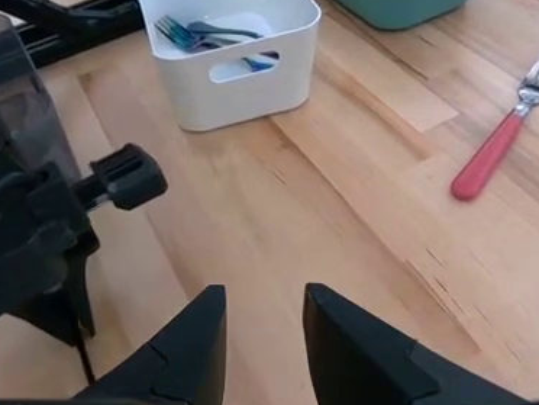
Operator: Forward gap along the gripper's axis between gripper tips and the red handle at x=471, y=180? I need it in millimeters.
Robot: 237
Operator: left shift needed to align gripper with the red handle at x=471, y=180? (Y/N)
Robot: N
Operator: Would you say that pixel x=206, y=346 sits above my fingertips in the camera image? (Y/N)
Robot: N
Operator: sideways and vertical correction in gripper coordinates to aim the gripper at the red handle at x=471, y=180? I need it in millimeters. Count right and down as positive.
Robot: [170, 38]
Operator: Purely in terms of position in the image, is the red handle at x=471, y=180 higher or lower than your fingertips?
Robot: higher
